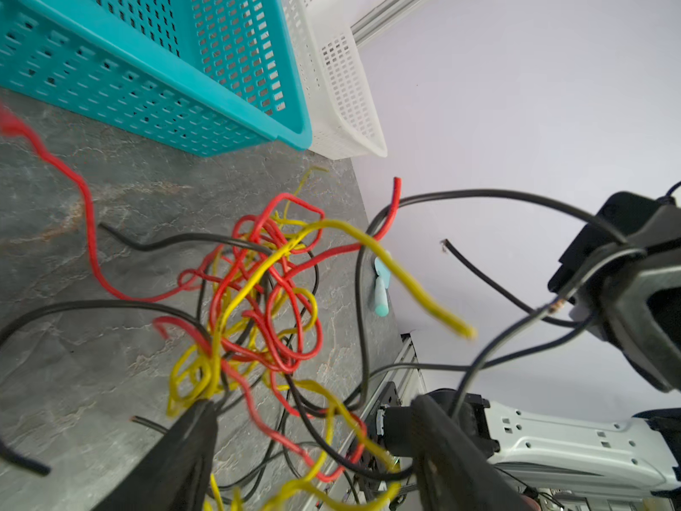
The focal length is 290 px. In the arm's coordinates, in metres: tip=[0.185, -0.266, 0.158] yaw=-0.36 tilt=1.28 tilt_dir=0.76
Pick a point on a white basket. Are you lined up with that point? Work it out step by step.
White basket: at (346, 126)
Where the gripper would land if lowered vertically: (93, 433)
Error right in the picture ~ 0.131 m
Error up in the picture ~ 0.319 m
Picture right, in the arm's axes = (cos(yaw), sin(yaw)) = (cos(-0.36), sin(-0.36)) = (0.936, -0.352)
Picture up, in the arm's axes = (-sin(yaw), cos(yaw)) = (0.352, 0.936)
Move = error right * picture right + error up * picture up = 0.131 * (0.936, -0.352) + 0.319 * (0.352, 0.936) = (0.235, 0.252) m
Goal = tip + move = (0.185, -0.266) + (0.235, 0.252) = (0.420, -0.014) m
Length of the move = sqrt(0.235**2 + 0.252**2) = 0.345 m
Lined up (within 0.02 m)? 0.345 >= 0.02, so no
